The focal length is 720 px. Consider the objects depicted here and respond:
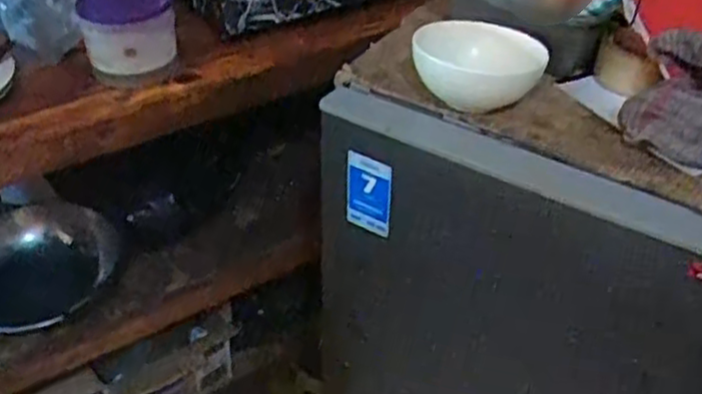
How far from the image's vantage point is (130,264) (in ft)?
4.485

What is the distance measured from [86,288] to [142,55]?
21.16 inches

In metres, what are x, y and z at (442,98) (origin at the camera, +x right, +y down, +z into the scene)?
(0.102, -0.110, 0.808)

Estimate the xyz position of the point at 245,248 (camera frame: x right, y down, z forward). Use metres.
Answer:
(-0.213, 0.104, 1.434)

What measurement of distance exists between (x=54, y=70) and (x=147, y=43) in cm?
16.6

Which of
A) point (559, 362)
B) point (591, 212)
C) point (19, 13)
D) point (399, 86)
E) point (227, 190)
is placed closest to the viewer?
point (591, 212)

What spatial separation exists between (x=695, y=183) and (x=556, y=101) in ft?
0.549

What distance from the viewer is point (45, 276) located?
4.341 ft

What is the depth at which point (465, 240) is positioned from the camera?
83.4 cm

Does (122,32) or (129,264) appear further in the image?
(129,264)

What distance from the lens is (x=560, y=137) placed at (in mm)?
763

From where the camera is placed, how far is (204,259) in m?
1.423

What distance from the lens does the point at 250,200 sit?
137.2 cm

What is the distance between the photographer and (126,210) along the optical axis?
1314 mm

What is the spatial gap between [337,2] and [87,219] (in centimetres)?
59.7

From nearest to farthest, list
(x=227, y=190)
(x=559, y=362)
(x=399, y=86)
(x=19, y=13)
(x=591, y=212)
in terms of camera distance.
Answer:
(x=591, y=212) → (x=399, y=86) → (x=559, y=362) → (x=19, y=13) → (x=227, y=190)

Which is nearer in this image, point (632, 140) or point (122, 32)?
point (632, 140)

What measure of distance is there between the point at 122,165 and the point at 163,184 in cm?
8.2

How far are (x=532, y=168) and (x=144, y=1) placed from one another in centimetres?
67.4

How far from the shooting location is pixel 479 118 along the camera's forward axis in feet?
2.653

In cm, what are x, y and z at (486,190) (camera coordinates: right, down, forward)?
(14.0, -0.7, 75.2)

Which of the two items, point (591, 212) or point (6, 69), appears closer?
point (591, 212)

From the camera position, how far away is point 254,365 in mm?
1576
